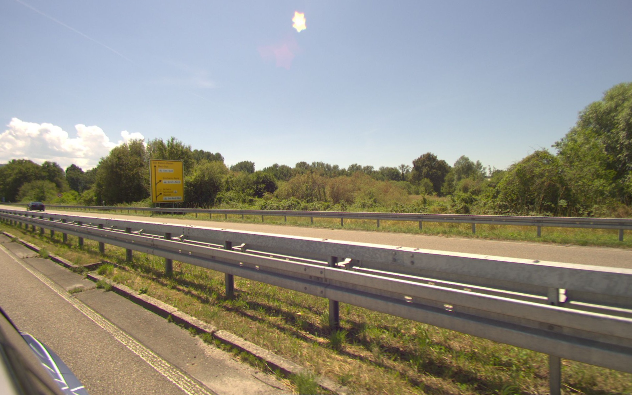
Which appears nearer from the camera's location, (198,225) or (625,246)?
(625,246)

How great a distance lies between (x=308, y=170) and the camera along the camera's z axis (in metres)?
31.5

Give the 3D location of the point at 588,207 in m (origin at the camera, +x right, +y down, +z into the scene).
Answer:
(10.94, 0.42, 12.95)

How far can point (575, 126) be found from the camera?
27990 mm

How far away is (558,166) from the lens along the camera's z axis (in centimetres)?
1383

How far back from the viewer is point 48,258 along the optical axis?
8691mm

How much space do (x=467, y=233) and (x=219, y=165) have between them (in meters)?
41.0

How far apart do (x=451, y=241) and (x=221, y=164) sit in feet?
136

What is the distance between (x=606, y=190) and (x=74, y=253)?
71.3 feet

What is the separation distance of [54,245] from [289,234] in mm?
8592

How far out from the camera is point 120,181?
46776 mm

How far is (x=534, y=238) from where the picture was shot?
414 inches

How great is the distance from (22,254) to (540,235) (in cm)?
1647

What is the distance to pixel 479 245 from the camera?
9972 mm

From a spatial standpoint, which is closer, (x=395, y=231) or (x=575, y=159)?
(x=395, y=231)

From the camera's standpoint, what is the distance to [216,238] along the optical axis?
44.6ft

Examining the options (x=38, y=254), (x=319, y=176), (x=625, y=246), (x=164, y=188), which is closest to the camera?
(x=625, y=246)

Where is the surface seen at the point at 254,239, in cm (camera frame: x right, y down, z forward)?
(-223, 164, 1287)

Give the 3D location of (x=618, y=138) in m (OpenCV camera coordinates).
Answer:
(22.19, -4.11, 23.76)

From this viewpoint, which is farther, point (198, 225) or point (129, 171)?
point (129, 171)

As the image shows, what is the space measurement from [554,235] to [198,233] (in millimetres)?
14474

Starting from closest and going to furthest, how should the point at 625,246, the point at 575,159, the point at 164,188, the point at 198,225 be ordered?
1. the point at 625,246
2. the point at 575,159
3. the point at 198,225
4. the point at 164,188

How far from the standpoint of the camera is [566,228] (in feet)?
38.7
